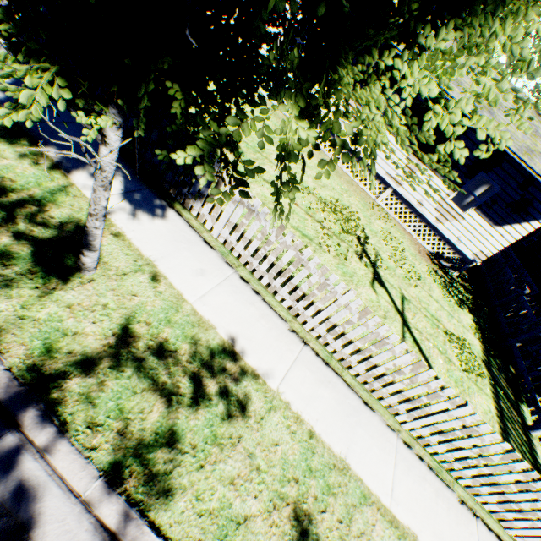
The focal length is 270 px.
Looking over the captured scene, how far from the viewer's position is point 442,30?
1187 millimetres

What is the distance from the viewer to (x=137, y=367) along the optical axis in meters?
3.11

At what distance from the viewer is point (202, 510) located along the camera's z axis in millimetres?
2658

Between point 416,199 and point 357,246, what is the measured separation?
5818 mm

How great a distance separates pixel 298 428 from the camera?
3.73 metres

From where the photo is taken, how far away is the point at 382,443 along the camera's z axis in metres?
4.39

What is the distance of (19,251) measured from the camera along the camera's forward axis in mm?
3158

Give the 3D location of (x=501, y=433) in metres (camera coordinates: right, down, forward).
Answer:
(5.77, 4.06, 6.75)

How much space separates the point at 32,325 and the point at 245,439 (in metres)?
2.67

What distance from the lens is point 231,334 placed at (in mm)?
4066

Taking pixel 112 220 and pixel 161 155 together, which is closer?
pixel 161 155

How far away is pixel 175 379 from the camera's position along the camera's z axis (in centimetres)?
325

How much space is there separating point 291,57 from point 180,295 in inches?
132

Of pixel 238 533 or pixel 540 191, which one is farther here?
pixel 540 191

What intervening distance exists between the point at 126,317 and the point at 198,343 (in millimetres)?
962

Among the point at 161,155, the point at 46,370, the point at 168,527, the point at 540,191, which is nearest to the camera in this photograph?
the point at 161,155

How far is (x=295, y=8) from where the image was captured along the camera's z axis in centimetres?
119

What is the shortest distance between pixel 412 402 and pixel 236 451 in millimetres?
3194

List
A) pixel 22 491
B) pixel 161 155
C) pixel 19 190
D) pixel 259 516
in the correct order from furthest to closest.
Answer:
pixel 19 190
pixel 259 516
pixel 22 491
pixel 161 155

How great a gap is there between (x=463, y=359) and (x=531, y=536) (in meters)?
4.12

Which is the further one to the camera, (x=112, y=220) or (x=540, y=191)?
(x=540, y=191)

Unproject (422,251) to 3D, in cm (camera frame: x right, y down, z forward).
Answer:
(699, -88, 1247)

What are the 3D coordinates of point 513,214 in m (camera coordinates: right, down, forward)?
(9.78, -2.26, 10.89)
